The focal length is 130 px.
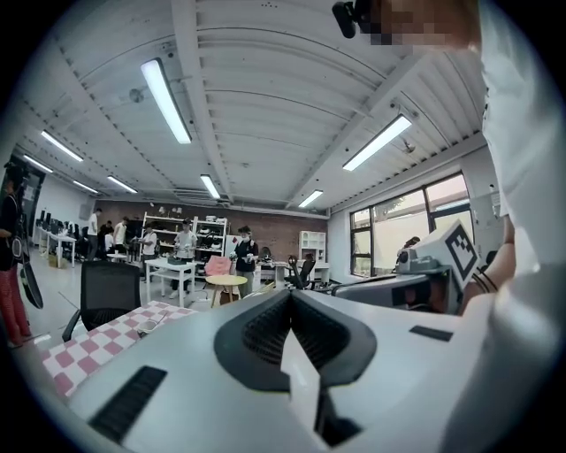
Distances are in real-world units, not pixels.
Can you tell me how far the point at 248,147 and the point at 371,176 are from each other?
107.43 inches

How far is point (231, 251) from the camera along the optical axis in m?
3.898

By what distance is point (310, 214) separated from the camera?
497.7 cm

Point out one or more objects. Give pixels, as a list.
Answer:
- table (93, 345)

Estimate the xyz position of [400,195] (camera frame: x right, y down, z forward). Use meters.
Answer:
(2.945, -0.788, 2.762)

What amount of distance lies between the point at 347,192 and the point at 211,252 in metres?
4.537

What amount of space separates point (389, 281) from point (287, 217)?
15.890 feet

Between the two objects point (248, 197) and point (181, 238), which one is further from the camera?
point (248, 197)

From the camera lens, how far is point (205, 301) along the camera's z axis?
2252 millimetres

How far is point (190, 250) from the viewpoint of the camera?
8.108ft

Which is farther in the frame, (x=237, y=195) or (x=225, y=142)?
(x=237, y=195)

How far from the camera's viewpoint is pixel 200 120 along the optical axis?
1281 mm

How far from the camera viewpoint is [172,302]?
185.8 cm

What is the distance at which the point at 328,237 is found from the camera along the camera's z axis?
5179 mm

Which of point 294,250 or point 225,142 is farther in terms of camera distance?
point 294,250

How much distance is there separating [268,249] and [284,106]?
13.282ft

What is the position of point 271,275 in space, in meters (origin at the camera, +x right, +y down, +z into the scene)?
(-0.456, 1.734, 4.471)

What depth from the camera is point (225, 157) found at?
233.9 cm
